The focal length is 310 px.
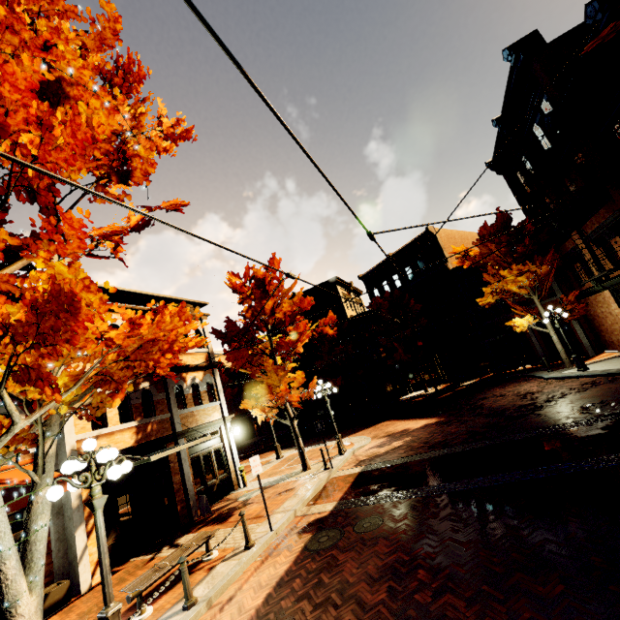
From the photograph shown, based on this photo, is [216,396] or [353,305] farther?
[353,305]

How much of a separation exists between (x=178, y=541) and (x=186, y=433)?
4.08 meters

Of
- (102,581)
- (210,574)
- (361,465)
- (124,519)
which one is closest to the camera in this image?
(102,581)

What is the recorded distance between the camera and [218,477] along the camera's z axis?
1433 cm

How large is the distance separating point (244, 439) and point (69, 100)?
39163 mm

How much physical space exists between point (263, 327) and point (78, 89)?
34.5 feet

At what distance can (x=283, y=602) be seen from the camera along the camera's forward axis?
18.6ft

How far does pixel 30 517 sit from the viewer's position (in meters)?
5.52

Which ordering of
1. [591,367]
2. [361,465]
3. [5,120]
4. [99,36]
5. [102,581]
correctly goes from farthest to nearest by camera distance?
[591,367] → [361,465] → [99,36] → [102,581] → [5,120]

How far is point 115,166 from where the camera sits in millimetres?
8977

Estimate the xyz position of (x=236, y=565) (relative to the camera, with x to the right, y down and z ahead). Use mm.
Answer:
(-1721, 6005, 7293)

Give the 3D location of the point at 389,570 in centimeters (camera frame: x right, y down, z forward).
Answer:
(144, 469, 559)

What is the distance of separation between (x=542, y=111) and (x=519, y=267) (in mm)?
8021

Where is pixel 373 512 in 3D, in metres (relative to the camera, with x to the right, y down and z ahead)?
(1.65, 5.28, 8.06)

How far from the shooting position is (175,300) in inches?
622

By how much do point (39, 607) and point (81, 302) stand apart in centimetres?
512

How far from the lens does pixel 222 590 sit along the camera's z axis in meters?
6.59

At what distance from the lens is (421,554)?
5727mm

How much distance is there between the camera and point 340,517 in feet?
27.6

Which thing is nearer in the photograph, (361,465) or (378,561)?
(378,561)

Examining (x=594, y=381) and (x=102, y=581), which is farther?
(x=594, y=381)

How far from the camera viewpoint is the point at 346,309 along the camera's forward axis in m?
36.5

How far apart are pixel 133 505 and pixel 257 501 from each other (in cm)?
474
